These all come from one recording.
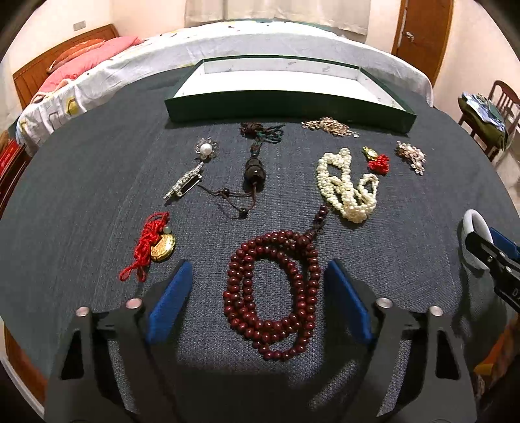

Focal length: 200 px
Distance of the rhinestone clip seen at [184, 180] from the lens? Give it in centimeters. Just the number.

14.7

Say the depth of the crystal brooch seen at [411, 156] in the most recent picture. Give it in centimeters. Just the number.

17.3

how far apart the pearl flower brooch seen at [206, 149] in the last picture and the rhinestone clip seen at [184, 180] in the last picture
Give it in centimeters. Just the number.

3.7

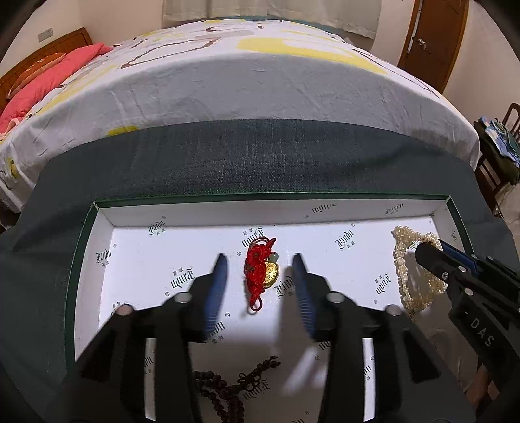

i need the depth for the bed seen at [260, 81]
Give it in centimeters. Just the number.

23.2

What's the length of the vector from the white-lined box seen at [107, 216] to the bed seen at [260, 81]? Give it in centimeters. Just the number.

24.1

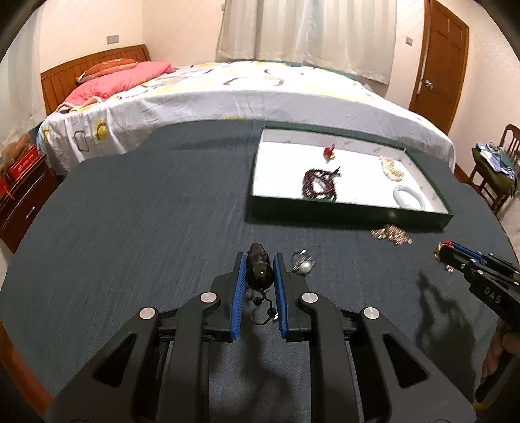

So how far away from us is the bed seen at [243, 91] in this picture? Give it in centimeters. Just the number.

50.1

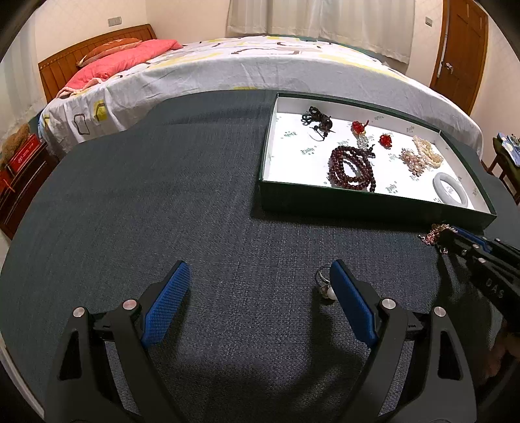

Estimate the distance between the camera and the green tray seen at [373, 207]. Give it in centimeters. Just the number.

14.8

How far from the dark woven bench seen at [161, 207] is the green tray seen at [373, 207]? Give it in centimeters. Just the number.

19.1

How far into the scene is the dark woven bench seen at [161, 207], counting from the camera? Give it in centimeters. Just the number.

17.7

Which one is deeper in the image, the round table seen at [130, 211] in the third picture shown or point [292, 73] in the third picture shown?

point [292, 73] in the third picture shown

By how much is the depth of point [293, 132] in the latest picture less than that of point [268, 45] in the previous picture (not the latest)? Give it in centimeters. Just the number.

105.9

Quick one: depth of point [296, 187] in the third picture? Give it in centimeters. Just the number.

28.3

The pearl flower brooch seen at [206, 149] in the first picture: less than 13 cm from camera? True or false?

False.

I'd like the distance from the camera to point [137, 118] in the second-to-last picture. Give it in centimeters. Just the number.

54.0

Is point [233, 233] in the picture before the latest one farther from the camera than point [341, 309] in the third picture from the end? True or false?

True.

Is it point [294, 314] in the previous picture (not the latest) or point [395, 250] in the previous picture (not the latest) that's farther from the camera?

point [395, 250] in the previous picture (not the latest)

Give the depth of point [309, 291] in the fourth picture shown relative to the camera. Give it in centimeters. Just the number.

12.9

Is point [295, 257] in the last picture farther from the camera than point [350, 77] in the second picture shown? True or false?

False.

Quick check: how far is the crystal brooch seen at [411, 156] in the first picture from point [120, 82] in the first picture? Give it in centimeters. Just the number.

77.8

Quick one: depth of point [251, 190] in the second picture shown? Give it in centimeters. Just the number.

18.4

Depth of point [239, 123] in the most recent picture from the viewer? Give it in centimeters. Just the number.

28.5

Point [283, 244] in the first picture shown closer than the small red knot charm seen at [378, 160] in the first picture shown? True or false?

True.

